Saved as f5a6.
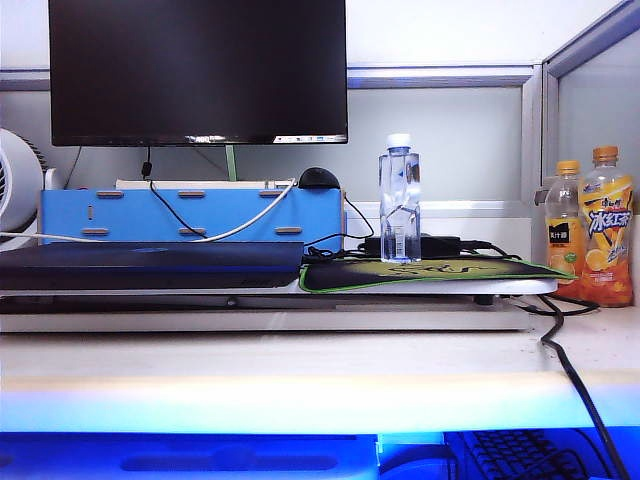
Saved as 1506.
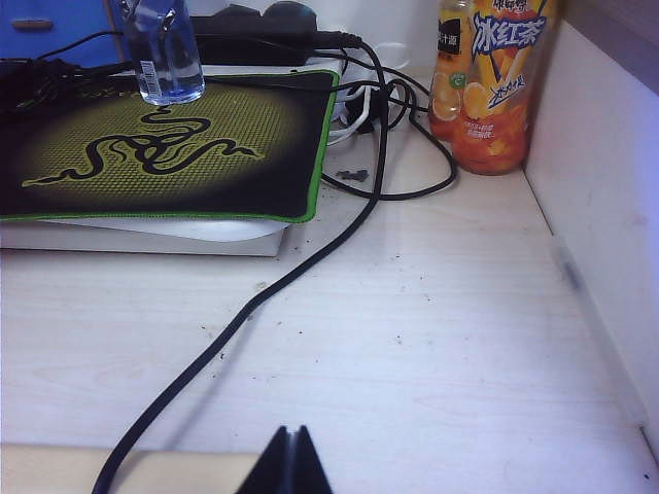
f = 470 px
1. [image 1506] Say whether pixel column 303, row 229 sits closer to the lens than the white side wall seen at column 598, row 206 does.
no
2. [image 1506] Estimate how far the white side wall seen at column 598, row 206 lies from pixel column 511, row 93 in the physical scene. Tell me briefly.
roughly 0.133m
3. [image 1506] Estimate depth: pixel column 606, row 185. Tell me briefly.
0.281m, roughly.
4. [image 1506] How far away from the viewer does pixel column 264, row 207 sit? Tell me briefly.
Pixel column 264, row 207 sits about 0.283m away.
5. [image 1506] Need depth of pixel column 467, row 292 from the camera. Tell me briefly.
0.313m from the camera.
